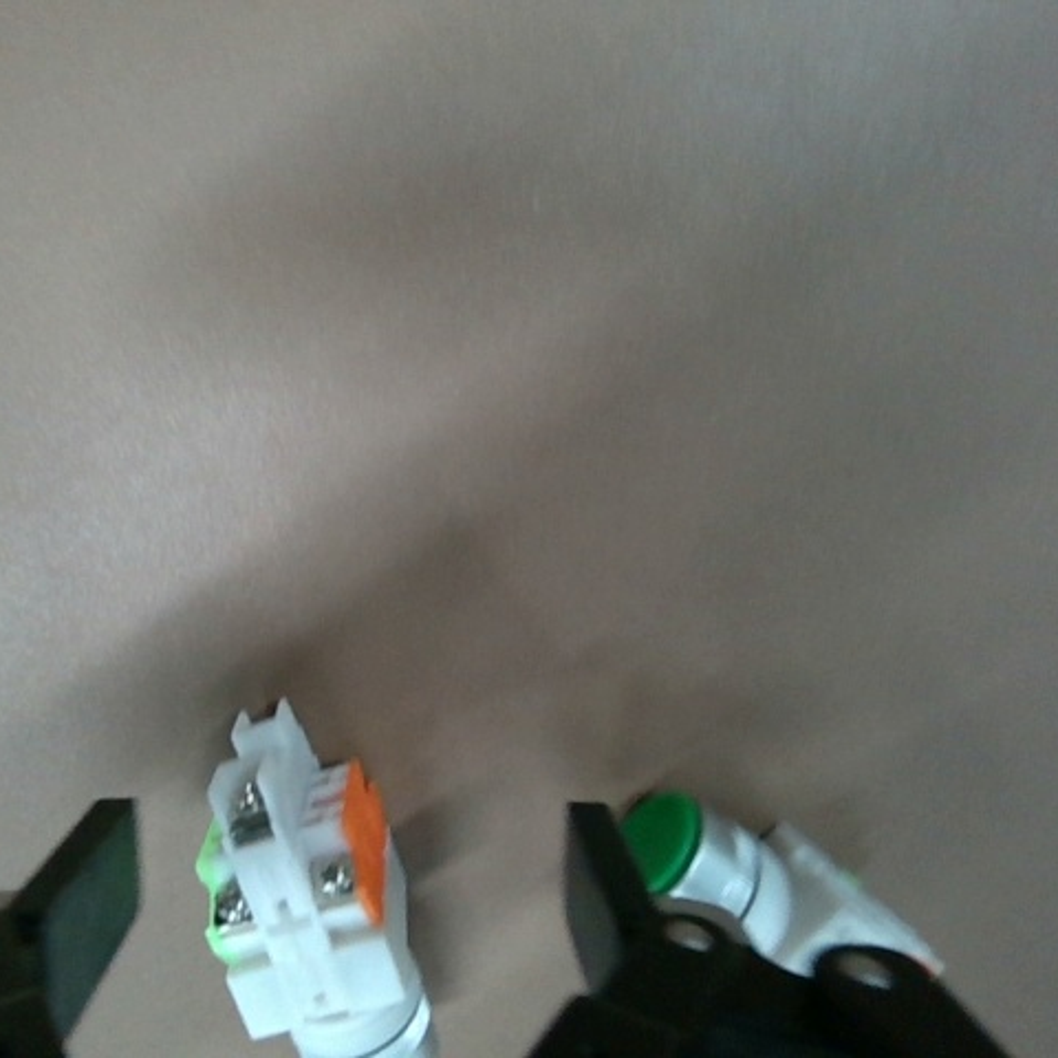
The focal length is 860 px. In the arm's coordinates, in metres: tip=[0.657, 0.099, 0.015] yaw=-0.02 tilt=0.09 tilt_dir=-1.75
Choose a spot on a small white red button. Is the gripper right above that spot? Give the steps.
Small white red button: at (300, 884)
Spot straight below the gripper: (352, 861)
Gap right in the picture ≈ -0.007 m
Gap up in the picture ≈ 0.006 m, after correcting for the viewing angle (in raw pixels, the point is below the landing spot)
Picture right, in the arm's axes = (cos(yaw), sin(yaw)) = (cos(-0.02), sin(-0.02)) = (1.000, -0.020)
Picture up, in the arm's axes = (-sin(yaw), cos(yaw)) = (0.020, 1.000)
Move = gap right * picture right + gap up * picture up = -0.007 * (1.000, -0.020) + 0.006 * (0.020, 1.000) = (-0.007, 0.006) m
Goal = tip + move = (0.657, 0.099) + (-0.007, 0.006) = (0.650, 0.105) m
Distance to move = sqrt((-0.007)^2 + 0.006^2) = 0.009 m
Lined up (within 0.02 m)? 0.009 < 0.02, so yes
